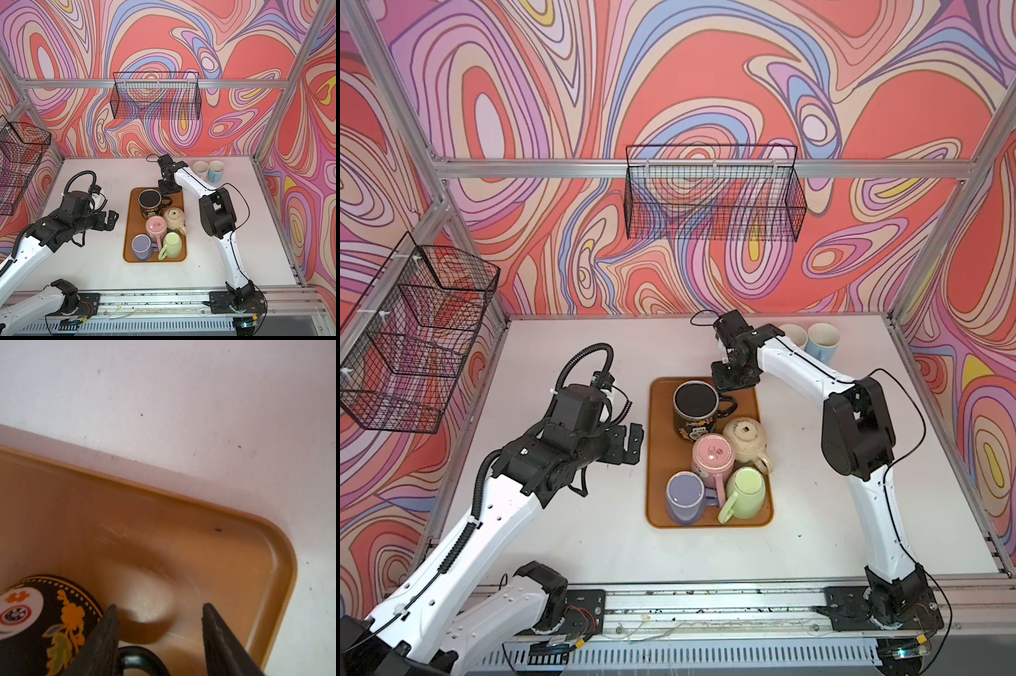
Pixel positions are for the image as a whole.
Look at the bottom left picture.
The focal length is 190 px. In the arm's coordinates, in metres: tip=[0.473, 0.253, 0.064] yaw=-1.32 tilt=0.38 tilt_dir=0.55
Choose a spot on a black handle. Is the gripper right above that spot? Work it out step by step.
Black handle: at (137, 657)
Where the gripper would land: (162, 573)
Error right in the image: about -0.015 m
Error up in the image: about -0.051 m
Image right, in the arm's axes = (cos(yaw), sin(yaw)) = (cos(-1.32), sin(-1.32)) = (0.248, -0.969)
Image up, in the arm's axes = (-sin(yaw), cos(yaw)) = (0.969, 0.248)
Move = error right * image right + error up * image up = -0.015 * (0.248, -0.969) + (-0.051) * (0.969, 0.248) = (-0.053, 0.002) m
Target = tip + move = (0.473, 0.253) + (-0.053, 0.002) = (0.420, 0.255) m
Length of the move = sqrt((-0.053)^2 + 0.002^2) = 0.053 m
Lined up (within 0.02 m)? 0.053 >= 0.02, so no
